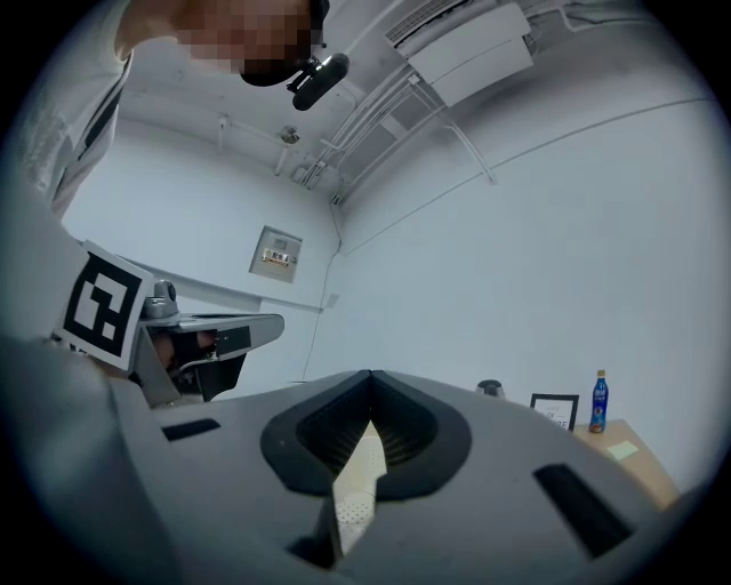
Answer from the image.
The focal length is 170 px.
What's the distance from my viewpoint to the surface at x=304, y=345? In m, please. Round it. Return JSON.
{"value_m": 1.7}
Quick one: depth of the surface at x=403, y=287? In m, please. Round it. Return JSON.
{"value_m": 1.2}
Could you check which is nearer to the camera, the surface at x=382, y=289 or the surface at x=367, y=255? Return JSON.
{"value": "surface at x=382, y=289"}
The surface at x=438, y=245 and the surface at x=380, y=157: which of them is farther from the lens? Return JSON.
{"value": "surface at x=380, y=157"}
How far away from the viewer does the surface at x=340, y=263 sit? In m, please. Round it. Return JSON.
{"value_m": 2.0}
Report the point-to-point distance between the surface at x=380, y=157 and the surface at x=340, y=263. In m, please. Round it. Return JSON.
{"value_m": 1.3}
